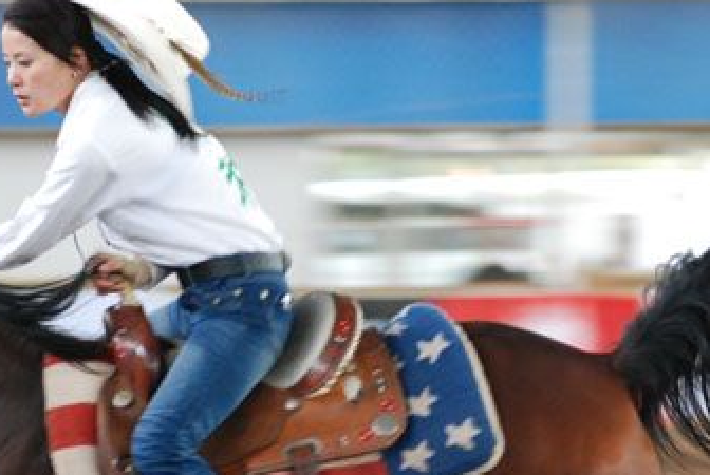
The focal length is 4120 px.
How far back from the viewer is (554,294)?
3025cm

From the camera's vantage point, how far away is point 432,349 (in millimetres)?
9982

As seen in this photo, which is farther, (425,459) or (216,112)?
(216,112)

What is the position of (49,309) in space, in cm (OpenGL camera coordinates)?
(-74, -17, -995)

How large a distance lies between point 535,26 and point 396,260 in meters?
2.52

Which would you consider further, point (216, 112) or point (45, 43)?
point (216, 112)

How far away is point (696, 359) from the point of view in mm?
10194

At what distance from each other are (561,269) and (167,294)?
11.3 m

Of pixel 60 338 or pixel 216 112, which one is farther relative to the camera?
pixel 216 112

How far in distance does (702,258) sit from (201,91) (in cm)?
2308

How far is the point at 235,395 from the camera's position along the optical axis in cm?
950

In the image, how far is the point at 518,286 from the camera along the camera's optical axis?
3408 centimetres

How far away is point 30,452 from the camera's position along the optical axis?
31.6 ft

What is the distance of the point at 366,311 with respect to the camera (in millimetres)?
12012

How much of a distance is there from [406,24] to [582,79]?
1644 mm

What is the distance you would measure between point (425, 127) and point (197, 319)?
2574 cm

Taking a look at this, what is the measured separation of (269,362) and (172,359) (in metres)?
0.28

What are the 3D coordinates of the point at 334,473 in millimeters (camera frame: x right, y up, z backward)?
(-47, -556, -9663)

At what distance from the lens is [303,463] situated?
9.65 metres

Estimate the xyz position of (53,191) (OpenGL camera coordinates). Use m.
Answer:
(-0.68, 0.10, -9.25)

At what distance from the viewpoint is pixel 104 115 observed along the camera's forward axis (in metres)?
9.36
